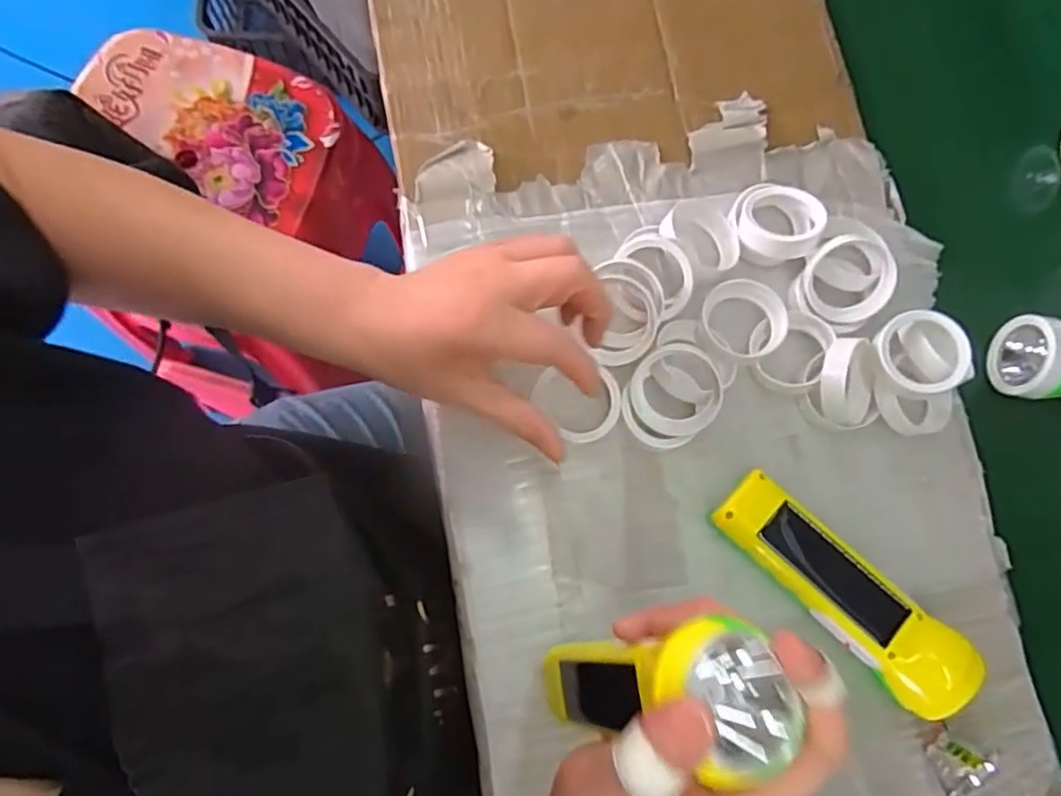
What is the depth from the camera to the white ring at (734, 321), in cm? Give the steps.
Edges: (699, 320), (789, 320)
Physical size parallel to the image plane ≈ 5.8 cm
Size in pixels = 789 - 699 = 90 px
Focal length ≈ 660 px
Distance = focal length · physical size / size in pixels = 660 · 5.8 / 90 = 42.5 cm
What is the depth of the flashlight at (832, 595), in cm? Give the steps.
Edges: (733, 490), (968, 703)
Physical size parallel to the image plane ≈ 18.4 cm
Size in pixels = √((968 - 733)² + (703 - 490)²) = 317 px
Distance = focal length · physical size / size in pixels = 660 · 18.4 / 317 = 38.3 cm
